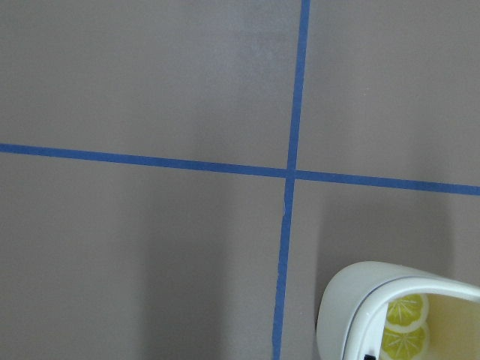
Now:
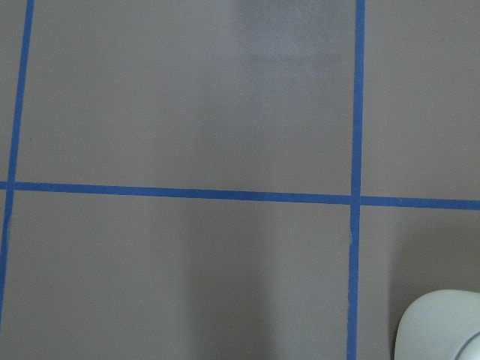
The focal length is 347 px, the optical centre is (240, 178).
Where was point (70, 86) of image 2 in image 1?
[16, 46]
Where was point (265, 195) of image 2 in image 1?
[205, 165]
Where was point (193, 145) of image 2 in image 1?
[136, 112]
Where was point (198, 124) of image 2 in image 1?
[143, 91]
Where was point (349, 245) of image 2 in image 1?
[282, 217]
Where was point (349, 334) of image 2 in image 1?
[276, 302]
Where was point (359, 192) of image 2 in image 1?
[295, 166]
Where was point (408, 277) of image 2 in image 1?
[335, 250]
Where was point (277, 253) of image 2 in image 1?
[212, 221]
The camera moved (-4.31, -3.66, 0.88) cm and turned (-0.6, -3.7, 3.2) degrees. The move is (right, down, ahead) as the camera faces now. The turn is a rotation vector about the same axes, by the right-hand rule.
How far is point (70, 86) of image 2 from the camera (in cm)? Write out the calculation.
Match in image 1: (16, 46)
Lens distortion: small
Without the rotation = (16, 46) rotated by (0.6, 3.7, -3.2) degrees = (39, 59)
Parallax in x = 39 - 70 = -31 px
Pixels from centre = 39 - 240 = -201 px
Depth = (focal length * move right - pixels from centre * move ahead) / parallax = (347 * (-4.31) - (-201) * 0.88) / (-31) = (-1495.57 - (-176.88)) / (-31) = -1318.69 / (-31) = 42.5 cm
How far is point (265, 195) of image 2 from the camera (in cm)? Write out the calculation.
Match in image 1: (205, 165)
Lens distortion: small
Without the rotation = (205, 165) rotated by (0.6, 3.7, -3.2) degrees = (227, 163)
Parallax in x = 227 - 265 = -38 px
Pixels from centre = 227 - 240 = -13 px
Depth = (focal length * move right - pixels from centre * move ahead) / parallax = (347 * (-4.31) - (-13) * 0.88) / (-38) = (-1495.57 - (-11.44)) / (-38) = -1484.13 / (-38) = 39.1 cm
